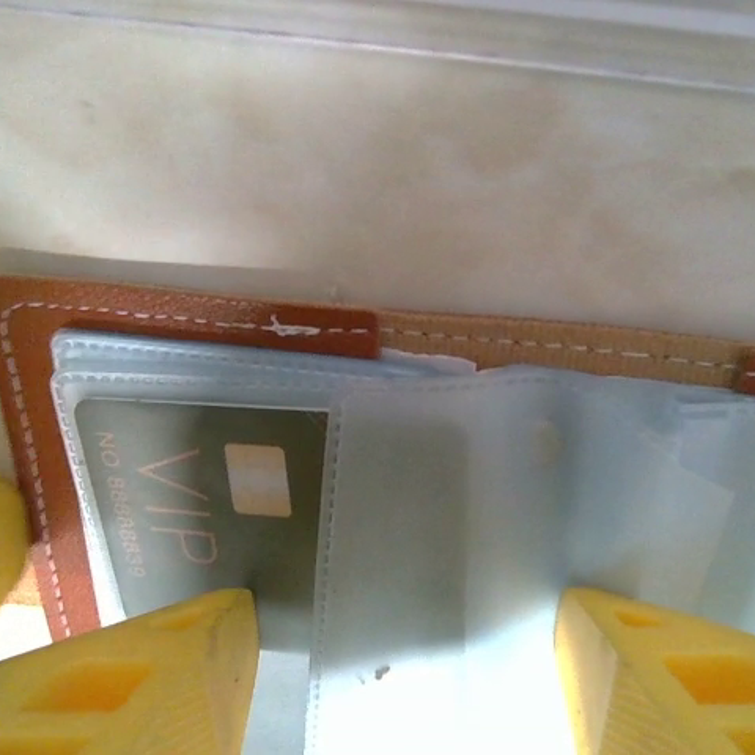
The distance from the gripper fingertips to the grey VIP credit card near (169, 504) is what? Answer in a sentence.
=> Distance from the claw tips to the grey VIP credit card near (169, 504) is estimated at 3.9 centimetres.
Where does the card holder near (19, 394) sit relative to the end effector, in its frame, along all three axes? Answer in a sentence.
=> The end effector reaches the card holder near (19, 394) with its fingertips after moving 5.8 centimetres left, 3.1 centimetres up and 1.3 centimetres forward.
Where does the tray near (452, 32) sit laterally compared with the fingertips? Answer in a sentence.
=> Taken left-right from the claw, the tray near (452, 32) is located 0.5 centimetres right.
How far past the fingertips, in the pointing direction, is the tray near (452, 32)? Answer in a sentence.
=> Only counting the approach direction, the tray near (452, 32) is forward of the fingertip plane by 0.9 centimetres.
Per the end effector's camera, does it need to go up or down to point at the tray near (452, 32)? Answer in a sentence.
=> For the jaws to point directly at the tray near (452, 32), the camera frame direction is up.
